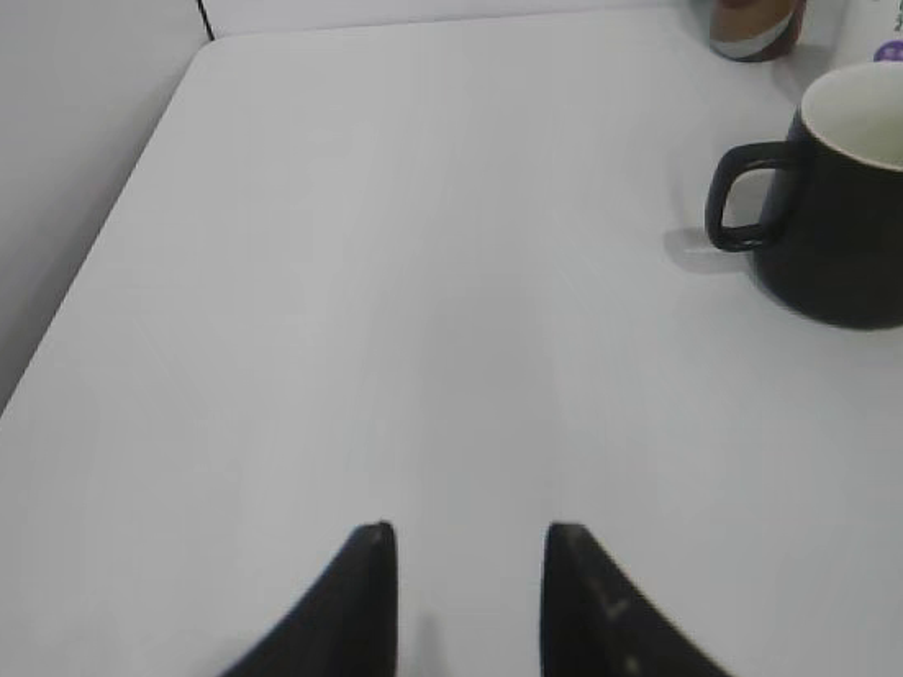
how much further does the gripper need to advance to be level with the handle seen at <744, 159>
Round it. around 27cm
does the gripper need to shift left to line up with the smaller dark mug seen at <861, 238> no
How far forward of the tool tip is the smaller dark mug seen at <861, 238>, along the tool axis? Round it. around 24cm
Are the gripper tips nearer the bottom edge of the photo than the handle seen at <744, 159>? yes
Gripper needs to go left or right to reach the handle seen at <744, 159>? right
